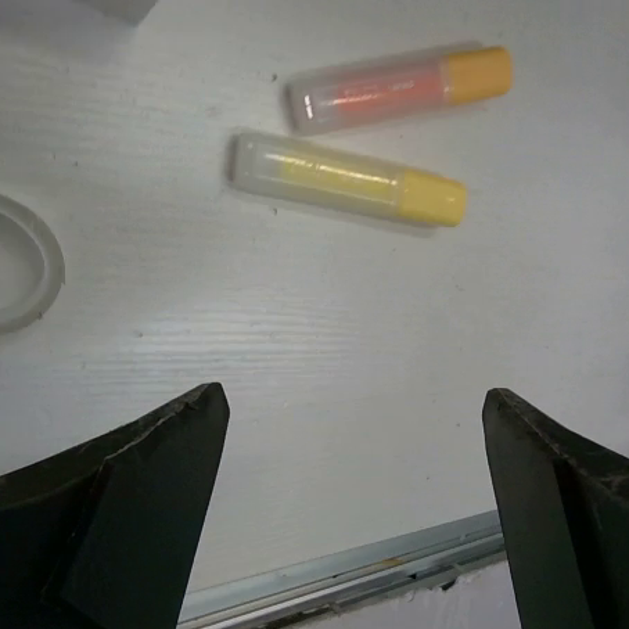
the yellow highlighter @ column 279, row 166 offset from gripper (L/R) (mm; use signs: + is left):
36
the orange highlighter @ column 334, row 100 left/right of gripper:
left
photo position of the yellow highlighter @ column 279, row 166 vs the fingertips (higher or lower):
higher
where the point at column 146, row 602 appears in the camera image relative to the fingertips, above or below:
below
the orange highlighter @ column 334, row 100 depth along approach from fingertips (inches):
5.8
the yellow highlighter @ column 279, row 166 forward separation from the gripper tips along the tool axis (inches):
4.9
